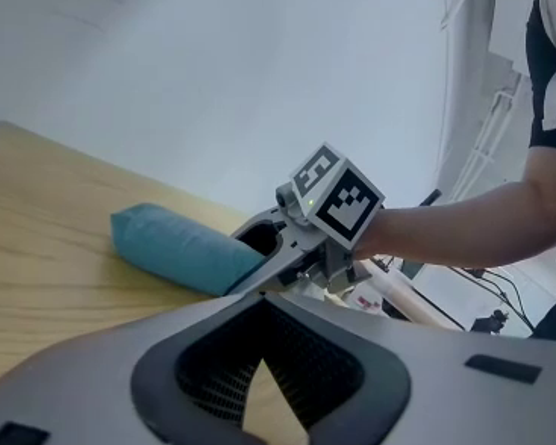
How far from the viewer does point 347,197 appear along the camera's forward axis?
200 mm

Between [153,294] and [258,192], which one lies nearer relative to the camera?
[153,294]

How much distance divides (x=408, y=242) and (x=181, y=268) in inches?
9.67

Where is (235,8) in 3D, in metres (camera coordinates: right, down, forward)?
(-0.071, -0.382, 0.296)

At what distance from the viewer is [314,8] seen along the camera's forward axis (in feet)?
1.26

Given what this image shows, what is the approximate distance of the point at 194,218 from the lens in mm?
450

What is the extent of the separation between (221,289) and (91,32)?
1.291 feet

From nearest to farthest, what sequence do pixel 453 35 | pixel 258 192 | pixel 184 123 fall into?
pixel 184 123 → pixel 258 192 → pixel 453 35

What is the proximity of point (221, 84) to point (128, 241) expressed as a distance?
0.35m

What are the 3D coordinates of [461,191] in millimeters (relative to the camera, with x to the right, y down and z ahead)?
(4143, -537, 4448)

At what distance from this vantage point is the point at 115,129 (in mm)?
313

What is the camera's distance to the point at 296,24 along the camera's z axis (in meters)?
0.39

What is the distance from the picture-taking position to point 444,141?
7.597 feet

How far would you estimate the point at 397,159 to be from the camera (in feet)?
4.54

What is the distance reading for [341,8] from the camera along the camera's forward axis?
0.42 meters

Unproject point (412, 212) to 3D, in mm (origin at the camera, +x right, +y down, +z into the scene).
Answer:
(154, -7, 245)

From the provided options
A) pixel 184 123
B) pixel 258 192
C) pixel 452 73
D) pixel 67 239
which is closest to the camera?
pixel 67 239

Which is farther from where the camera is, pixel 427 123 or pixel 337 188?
pixel 427 123

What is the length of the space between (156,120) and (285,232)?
314mm

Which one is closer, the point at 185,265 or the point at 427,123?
the point at 185,265

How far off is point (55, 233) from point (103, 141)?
8.33 inches

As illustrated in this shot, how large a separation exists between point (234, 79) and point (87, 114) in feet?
0.92

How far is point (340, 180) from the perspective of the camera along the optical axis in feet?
0.63
